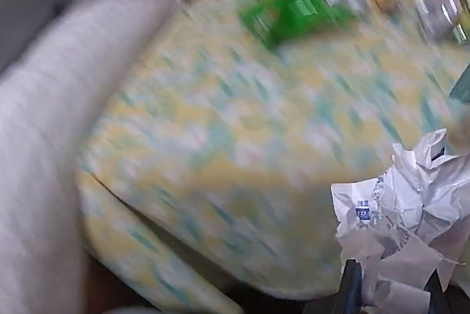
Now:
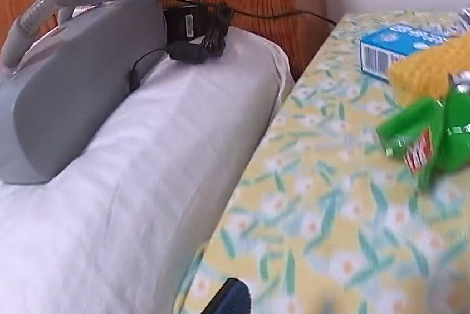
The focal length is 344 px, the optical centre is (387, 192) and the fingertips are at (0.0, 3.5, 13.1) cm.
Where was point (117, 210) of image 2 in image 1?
[49, 86]
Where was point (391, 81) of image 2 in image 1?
out of view
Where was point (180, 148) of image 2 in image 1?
[95, 45]
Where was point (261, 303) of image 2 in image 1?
[148, 130]
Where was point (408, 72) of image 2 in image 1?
out of view
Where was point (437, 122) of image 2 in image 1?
[281, 2]
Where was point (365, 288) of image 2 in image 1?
[221, 109]
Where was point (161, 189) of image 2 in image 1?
[81, 71]
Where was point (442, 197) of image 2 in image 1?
[287, 56]
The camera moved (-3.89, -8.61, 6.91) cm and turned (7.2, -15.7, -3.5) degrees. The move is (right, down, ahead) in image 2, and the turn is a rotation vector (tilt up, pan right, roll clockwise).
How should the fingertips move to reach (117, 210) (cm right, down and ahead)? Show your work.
In image 1: (49, 86)
Lens distortion: too large to triangulate
Estimated depth ≈ 16.7 cm
Right of the camera ≈ -17.1 cm
Down from the camera ≈ 1.2 cm
From the fingertips = (right, down, depth) - fingertips = (-17.1, 1.2, 16.7) - (0.0, 3.5, 13.1) = (-17.1, -2.3, 3.6) cm
Between the fingers? no
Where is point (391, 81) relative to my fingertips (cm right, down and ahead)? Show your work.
In image 1: out of view, so can't triangulate
Estimated depth ≈ 25.9 cm
Right of the camera ≈ 0.3 cm
Down from the camera ≈ -8.7 cm
From the fingertips = (right, down, depth) - fingertips = (0.3, -8.7, 25.9) - (0.0, 3.5, 13.1) = (0.3, -12.2, 12.8) cm
Between the fingers? no
